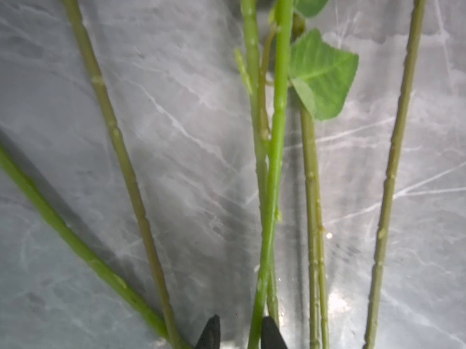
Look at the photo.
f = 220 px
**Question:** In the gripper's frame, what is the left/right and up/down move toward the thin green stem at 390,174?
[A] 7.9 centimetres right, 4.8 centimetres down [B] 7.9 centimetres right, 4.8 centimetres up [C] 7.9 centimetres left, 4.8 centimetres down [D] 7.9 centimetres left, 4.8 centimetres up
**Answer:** B

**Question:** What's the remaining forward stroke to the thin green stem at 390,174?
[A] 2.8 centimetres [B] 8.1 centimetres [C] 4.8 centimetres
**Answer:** C

